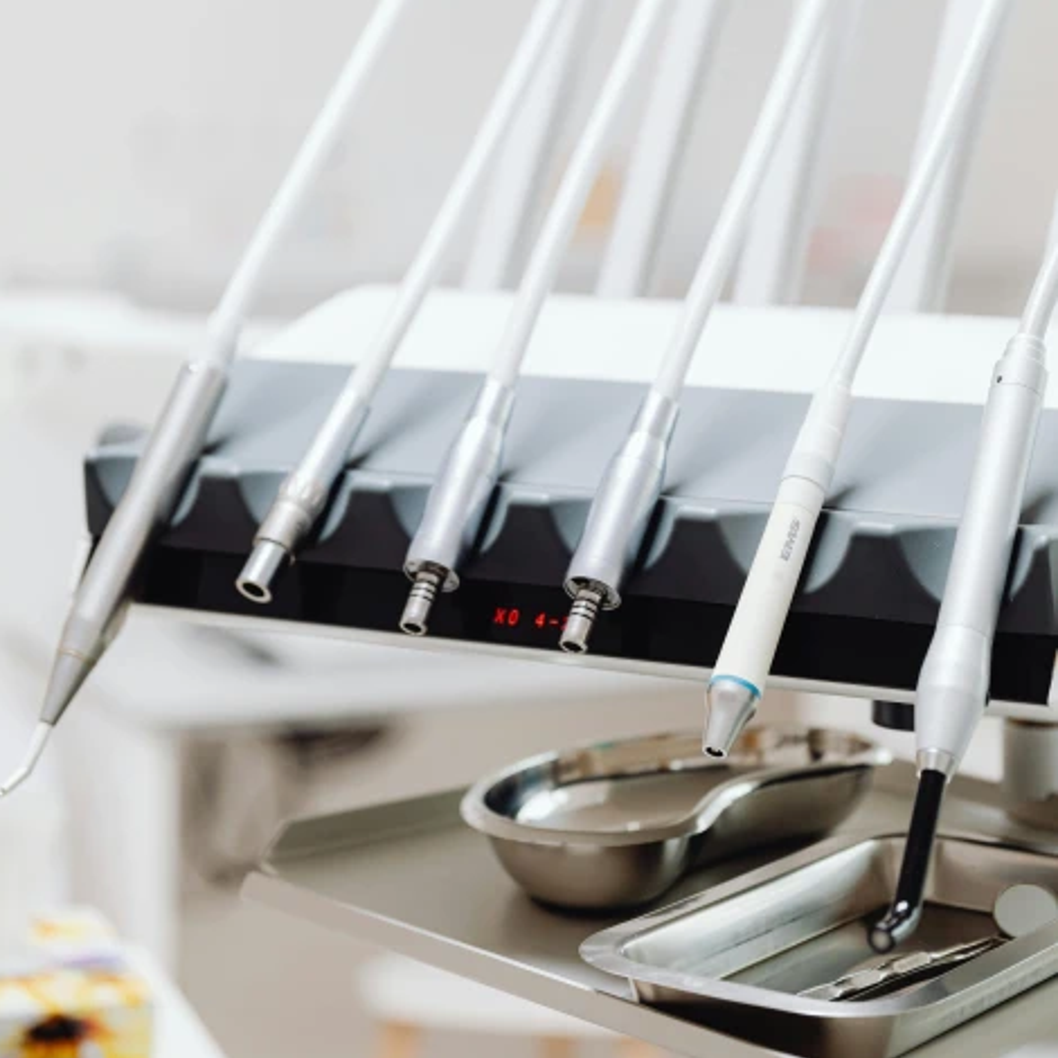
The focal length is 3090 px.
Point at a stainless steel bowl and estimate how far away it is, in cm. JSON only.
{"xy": [660, 809], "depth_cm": 156.3}
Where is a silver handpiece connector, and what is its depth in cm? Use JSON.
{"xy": [458, 505], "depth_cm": 135.5}
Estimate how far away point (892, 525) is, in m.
1.289
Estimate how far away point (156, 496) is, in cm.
142.9
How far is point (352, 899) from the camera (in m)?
1.447
